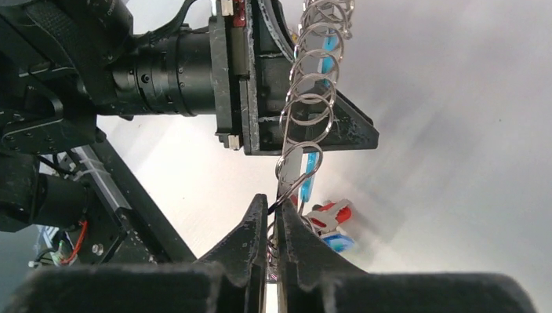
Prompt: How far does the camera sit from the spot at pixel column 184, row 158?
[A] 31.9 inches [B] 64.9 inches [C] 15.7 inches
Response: C

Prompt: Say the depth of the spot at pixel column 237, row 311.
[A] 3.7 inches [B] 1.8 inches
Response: B

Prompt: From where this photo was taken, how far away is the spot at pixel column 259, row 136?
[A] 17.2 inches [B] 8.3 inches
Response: B

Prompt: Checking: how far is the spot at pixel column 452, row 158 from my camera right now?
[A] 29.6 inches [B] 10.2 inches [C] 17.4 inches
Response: B

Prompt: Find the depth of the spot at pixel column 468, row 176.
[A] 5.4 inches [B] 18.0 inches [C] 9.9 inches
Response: C

